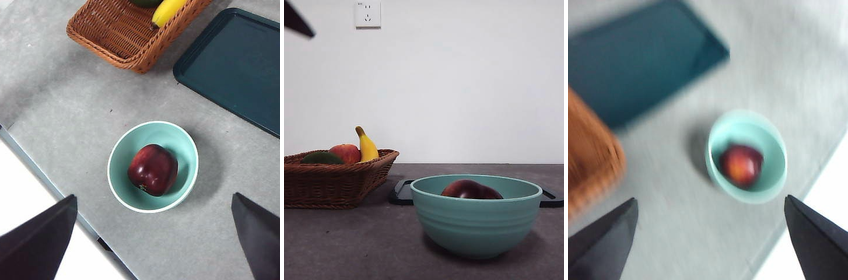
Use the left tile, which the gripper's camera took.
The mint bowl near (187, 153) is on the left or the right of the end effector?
Right
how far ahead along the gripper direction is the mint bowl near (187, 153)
8.8 in
